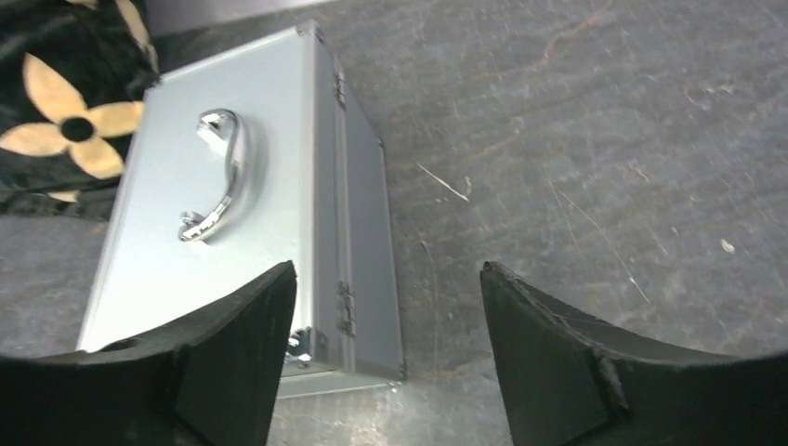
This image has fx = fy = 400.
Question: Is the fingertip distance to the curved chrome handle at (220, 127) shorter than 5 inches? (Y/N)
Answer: N

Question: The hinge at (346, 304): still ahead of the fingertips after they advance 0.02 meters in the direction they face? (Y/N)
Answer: Y

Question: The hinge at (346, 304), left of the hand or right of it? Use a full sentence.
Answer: The hinge at (346, 304) lies to the gripper's left.

